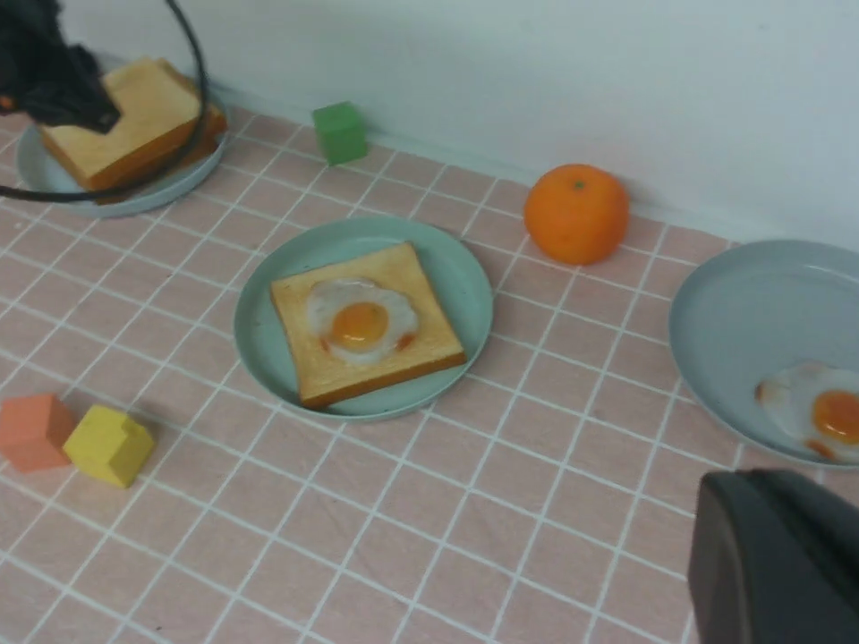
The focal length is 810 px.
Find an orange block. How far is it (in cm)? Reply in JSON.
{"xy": [37, 421], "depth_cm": 52.5}
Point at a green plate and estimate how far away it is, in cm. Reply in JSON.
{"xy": [359, 235], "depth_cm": 65.5}
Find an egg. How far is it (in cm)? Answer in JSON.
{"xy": [844, 417], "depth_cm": 52.0}
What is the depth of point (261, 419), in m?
0.56
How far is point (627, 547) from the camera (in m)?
0.49
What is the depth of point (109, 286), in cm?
65.2
